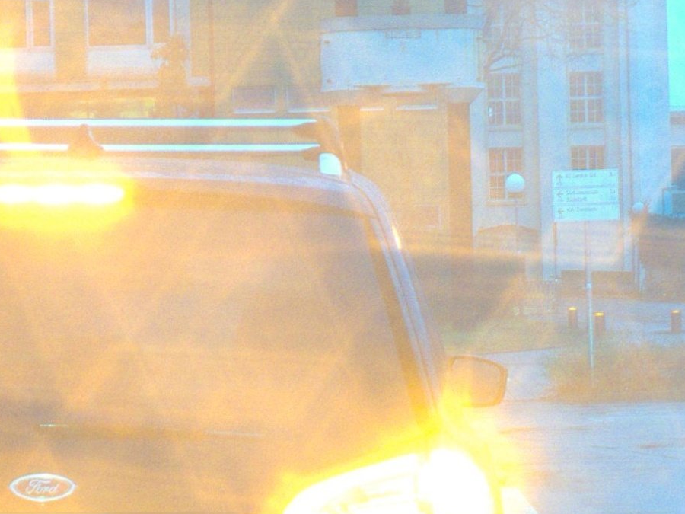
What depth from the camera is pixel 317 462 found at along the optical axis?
4.68m

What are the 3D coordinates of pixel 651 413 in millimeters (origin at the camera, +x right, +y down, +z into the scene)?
(1499, 752, 12644)

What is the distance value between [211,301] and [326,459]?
356 millimetres

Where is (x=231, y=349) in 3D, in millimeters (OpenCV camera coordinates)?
(-202, 168, 4744)

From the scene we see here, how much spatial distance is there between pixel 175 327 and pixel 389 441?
445mm

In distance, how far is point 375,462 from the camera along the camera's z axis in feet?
15.5

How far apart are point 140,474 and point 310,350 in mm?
384

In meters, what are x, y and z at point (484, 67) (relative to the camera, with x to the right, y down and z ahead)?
(3.08, -4.09, 56.67)

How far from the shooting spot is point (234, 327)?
477 cm

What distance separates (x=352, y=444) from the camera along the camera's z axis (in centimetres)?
476

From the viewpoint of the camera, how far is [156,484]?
4755 mm

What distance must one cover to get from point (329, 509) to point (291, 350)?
30 cm

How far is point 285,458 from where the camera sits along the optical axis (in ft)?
15.4

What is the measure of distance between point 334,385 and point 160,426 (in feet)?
1.09

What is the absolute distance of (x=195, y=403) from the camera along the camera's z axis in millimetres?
4766

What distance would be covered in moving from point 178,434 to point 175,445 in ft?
0.15

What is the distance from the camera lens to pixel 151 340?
187 inches

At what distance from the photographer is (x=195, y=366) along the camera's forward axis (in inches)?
187
